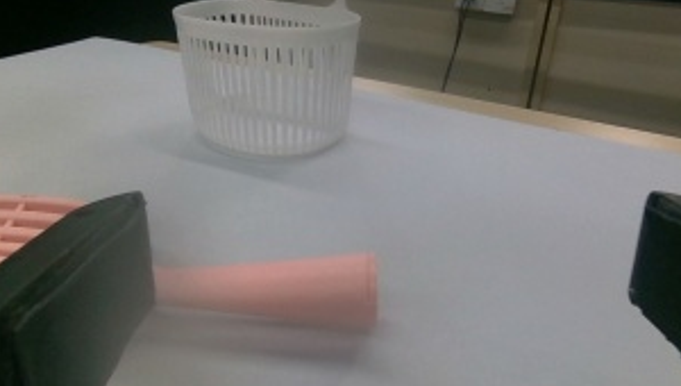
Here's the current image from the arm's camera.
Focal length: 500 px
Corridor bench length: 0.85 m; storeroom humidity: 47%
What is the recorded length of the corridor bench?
0.85 m
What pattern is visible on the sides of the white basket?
The sides of the basket have a pattern of narrow vertical slots.
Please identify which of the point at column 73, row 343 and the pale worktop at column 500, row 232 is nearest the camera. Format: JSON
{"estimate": "point at column 73, row 343"}
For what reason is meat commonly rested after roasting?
Resting allows the juices to redistribute, so that less liquid is lost when the meat is carved.
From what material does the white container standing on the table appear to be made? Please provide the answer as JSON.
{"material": "plastic"}
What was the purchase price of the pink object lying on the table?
The purchase price cannot be determined from the photo.
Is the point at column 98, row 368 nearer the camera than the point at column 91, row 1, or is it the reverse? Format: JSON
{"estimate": "point at column 98, row 368"}
